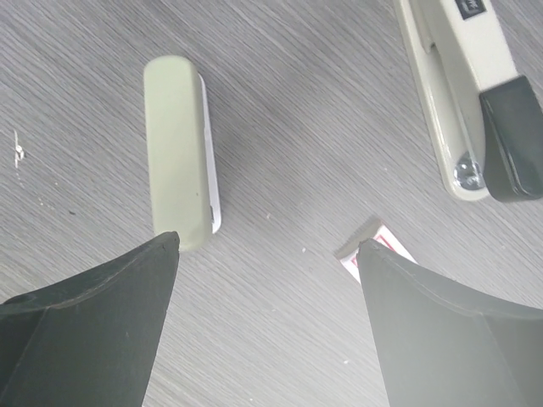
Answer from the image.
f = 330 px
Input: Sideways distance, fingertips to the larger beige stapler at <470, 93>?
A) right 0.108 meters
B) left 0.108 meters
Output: A
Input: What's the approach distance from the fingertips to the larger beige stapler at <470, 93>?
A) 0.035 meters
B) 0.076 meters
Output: B
